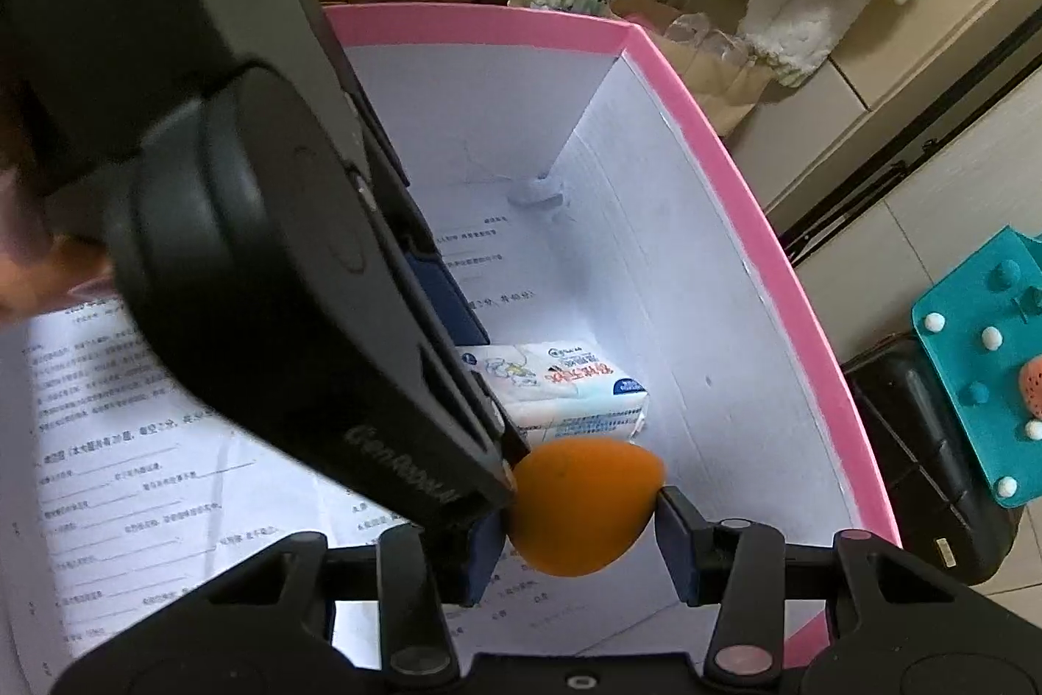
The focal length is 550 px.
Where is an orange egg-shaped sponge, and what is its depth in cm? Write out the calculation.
Location: (586, 494)
Edges: (570, 576), (596, 437)
Apparent span = √((596 − 570)² + (576 − 437)²) = 141 px
Physical span ≈ 4.0 cm
Distance from the camera = focal length × physical span ÷ apparent span = 550 × 4.0 ÷ 141 = 15.6 cm
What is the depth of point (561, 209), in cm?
23.8
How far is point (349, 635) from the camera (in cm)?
16.1
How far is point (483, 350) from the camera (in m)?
0.183
